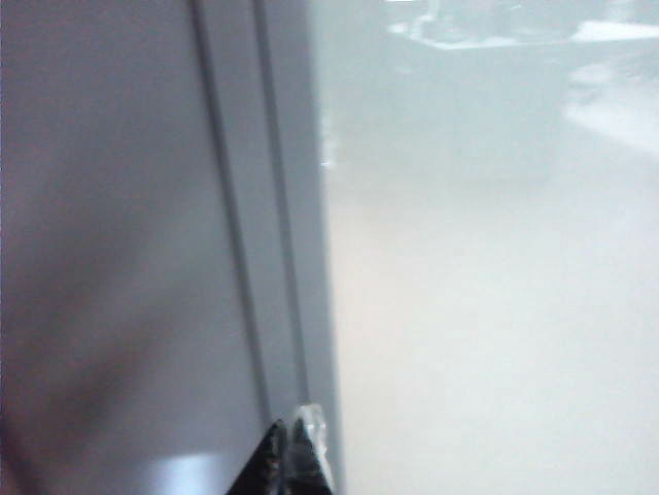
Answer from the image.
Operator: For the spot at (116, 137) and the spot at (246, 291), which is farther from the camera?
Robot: the spot at (246, 291)
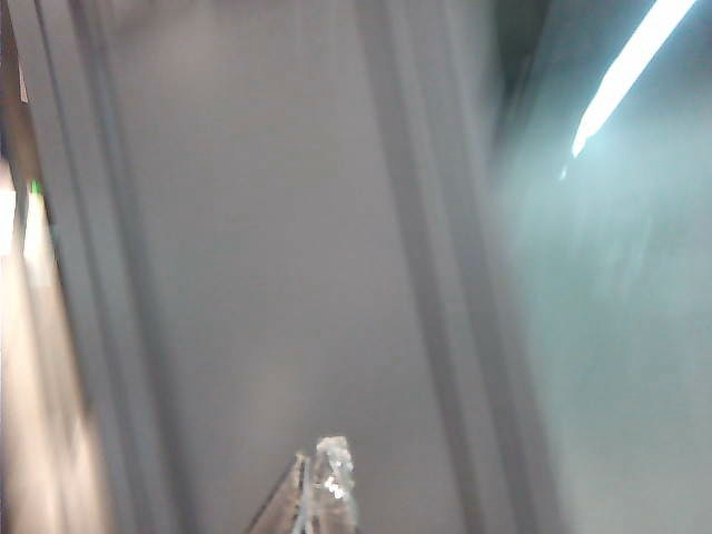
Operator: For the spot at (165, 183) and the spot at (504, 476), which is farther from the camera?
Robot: the spot at (165, 183)
